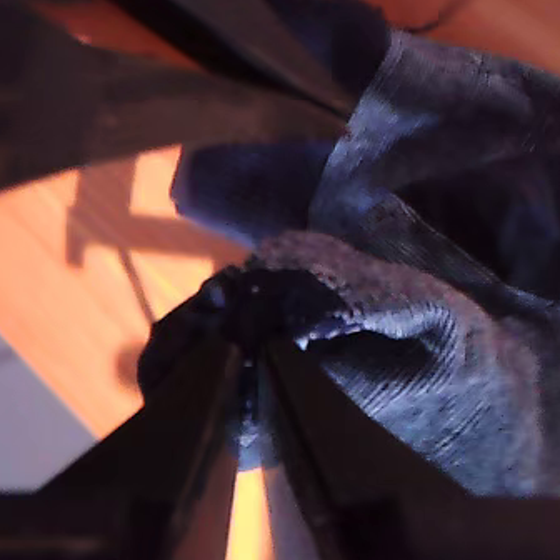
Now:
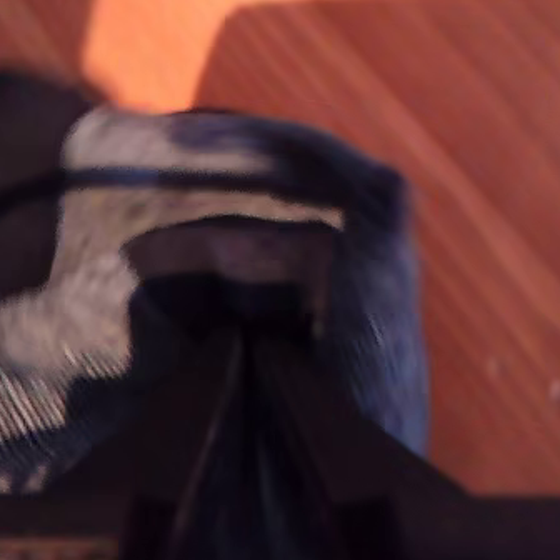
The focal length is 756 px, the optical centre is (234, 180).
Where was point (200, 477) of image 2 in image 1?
on the gripper
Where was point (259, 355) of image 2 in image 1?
on the gripper
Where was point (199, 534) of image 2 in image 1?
on the gripper
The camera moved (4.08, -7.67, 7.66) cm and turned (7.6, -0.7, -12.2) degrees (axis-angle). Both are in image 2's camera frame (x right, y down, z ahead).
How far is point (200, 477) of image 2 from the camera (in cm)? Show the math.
In image 1: it moves with the camera, so can't triangulate
Depth by eye ≈ 8.5 cm
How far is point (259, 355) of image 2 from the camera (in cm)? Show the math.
In image 1: it moves with the camera, so can't triangulate
Depth by eye ≈ 11.4 cm
